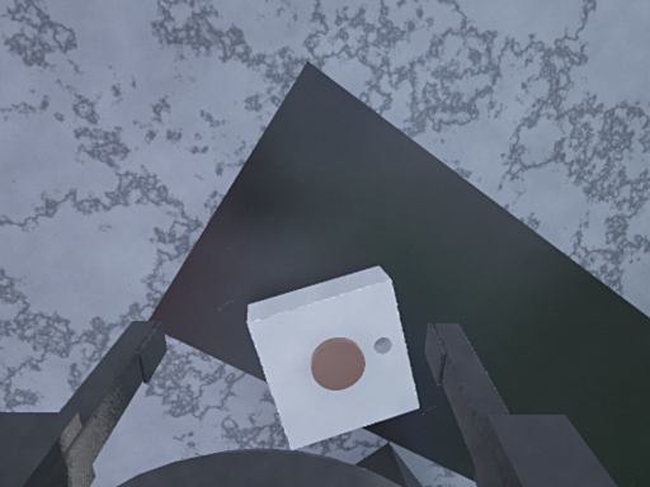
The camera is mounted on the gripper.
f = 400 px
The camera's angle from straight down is 17 degrees.
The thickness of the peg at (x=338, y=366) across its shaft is 4 cm.
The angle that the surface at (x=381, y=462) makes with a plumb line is 0 degrees.
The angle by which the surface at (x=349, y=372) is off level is 0 degrees.
